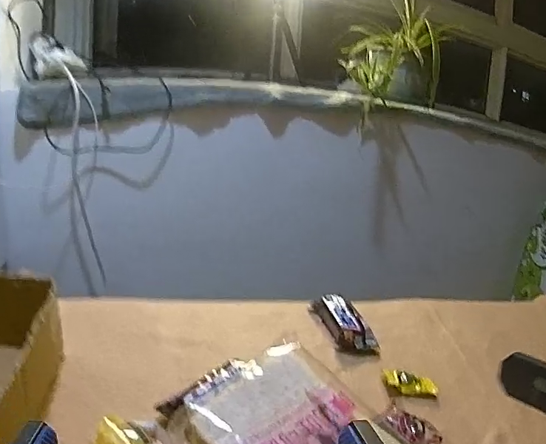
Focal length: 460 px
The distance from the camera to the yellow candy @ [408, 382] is 33 cm.
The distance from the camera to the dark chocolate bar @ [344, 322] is 38 cm.
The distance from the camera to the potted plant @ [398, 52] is 79 cm.
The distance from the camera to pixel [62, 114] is 68 cm.
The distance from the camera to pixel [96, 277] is 79 cm.
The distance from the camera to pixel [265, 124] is 78 cm.
